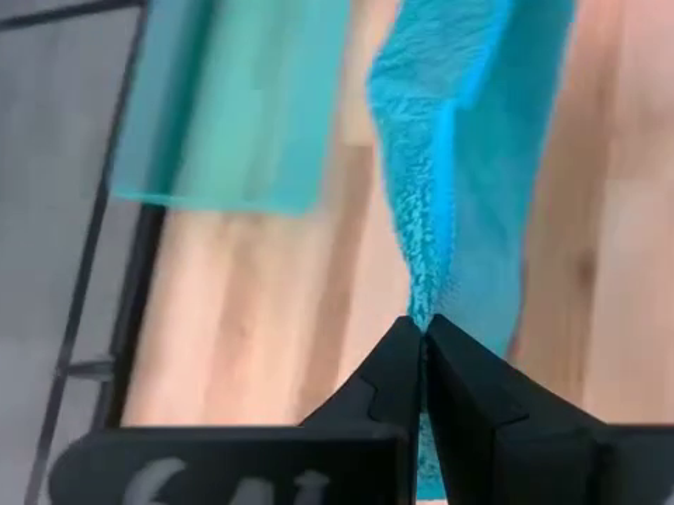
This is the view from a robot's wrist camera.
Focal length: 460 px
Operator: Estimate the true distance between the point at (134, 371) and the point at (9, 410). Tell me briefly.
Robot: Straight-line distance, the point at (134, 371) to the point at (9, 410): 178.0 cm.
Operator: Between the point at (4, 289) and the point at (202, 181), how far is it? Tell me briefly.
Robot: The real-world distance between the point at (202, 181) and the point at (4, 289) is approximately 193.9 cm.
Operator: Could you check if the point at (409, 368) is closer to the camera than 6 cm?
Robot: no
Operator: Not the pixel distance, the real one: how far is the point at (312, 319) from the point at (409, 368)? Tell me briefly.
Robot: The estimated distance from the point at (409, 368) to the point at (312, 319) is 29.5 cm.
